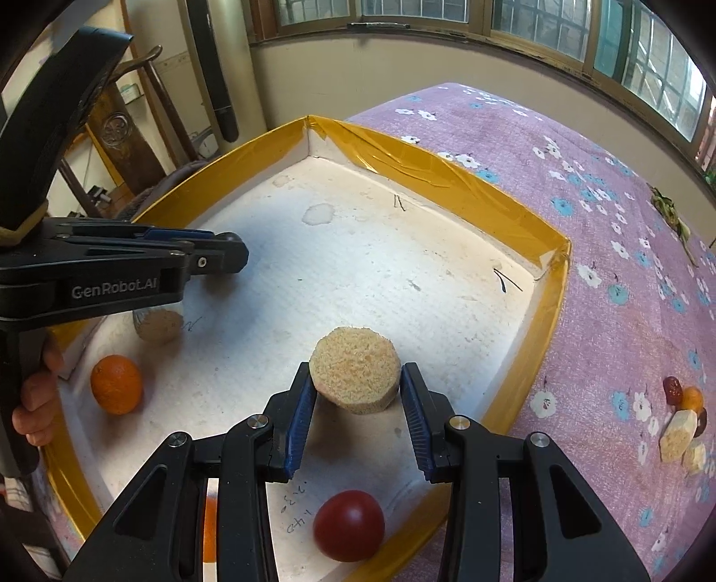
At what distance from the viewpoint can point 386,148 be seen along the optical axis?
181mm

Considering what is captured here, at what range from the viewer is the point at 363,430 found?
117mm

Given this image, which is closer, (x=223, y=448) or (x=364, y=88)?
(x=223, y=448)

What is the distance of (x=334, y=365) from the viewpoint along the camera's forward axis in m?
0.106

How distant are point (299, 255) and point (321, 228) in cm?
2.6

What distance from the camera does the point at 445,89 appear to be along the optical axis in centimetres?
38.2

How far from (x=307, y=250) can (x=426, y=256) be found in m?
0.075

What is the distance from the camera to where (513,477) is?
6.2 centimetres

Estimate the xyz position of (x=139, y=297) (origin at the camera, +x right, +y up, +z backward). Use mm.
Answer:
(-73, 0, -72)

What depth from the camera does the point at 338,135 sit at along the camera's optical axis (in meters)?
0.195

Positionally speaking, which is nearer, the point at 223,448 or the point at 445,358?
the point at 223,448

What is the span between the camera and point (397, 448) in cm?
11.2

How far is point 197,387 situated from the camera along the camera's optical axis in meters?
0.126

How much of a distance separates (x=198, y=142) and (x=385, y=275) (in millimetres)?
1977

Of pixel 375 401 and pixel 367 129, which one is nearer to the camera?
pixel 375 401

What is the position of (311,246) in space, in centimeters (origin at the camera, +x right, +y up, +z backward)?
(-2.9, 3.3, -17.2)

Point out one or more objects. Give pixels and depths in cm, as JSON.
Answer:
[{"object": "red fruit", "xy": [349, 530], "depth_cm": 7.4}, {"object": "white foam tray", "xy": [447, 178], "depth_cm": 16.5}]

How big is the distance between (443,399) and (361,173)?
0.601 ft
